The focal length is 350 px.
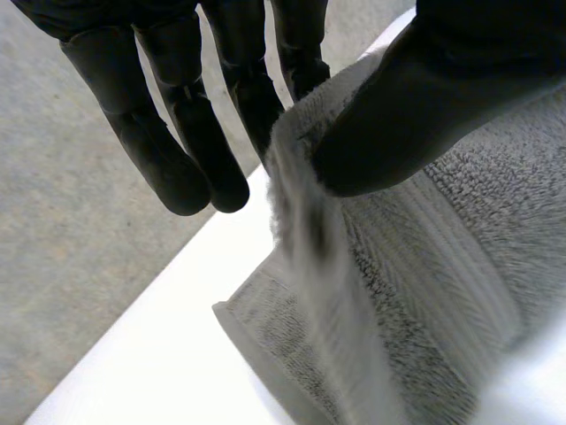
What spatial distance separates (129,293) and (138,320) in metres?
0.087

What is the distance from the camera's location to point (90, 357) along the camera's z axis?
55.1 cm

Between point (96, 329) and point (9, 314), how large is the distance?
12.5cm

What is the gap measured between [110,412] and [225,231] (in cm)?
28.4

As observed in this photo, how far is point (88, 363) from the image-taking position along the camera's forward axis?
0.539 meters

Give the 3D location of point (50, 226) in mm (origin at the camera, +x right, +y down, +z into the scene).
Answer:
(-369, 17, 545)

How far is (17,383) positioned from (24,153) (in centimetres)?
35.4

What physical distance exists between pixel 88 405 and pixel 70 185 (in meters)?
0.329

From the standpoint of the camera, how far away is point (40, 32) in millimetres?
528

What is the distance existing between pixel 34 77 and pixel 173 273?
370 mm

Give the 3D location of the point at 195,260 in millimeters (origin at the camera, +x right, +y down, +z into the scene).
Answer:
(-143, 73, 559)

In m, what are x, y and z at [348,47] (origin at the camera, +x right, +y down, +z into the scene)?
(0.157, -0.412, 0.846)

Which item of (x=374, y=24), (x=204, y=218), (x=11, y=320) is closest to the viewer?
(x=11, y=320)

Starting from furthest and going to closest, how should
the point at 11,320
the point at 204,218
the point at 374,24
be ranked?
the point at 374,24 > the point at 204,218 > the point at 11,320

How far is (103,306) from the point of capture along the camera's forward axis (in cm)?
58.7

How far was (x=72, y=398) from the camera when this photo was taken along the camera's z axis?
48.8 cm

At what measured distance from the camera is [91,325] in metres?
0.579

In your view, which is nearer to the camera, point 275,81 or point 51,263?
point 51,263

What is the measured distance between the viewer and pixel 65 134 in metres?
0.550

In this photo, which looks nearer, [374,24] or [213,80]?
[213,80]

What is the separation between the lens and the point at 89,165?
22.42 inches

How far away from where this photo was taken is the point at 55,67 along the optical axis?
54.0cm
